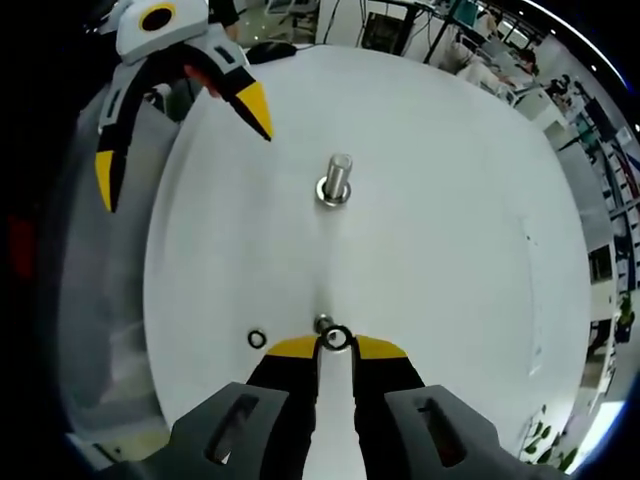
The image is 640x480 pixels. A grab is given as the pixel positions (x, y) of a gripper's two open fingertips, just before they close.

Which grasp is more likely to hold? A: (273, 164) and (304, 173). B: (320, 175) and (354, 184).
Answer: B

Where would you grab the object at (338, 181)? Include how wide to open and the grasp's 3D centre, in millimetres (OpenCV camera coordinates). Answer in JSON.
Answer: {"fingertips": [[315, 176], [357, 186]], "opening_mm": 41, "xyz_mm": [8, -59, 191]}

